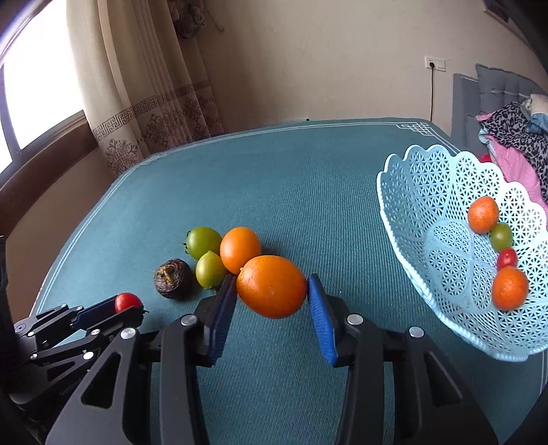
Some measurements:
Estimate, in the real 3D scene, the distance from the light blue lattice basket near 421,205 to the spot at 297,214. 13.2 cm
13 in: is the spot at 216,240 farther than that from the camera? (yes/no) No
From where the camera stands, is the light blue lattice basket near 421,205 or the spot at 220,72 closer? The light blue lattice basket near 421,205
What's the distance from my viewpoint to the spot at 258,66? 105.6 cm
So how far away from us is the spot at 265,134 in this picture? 42.3 cm
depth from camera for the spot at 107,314 13.6 cm
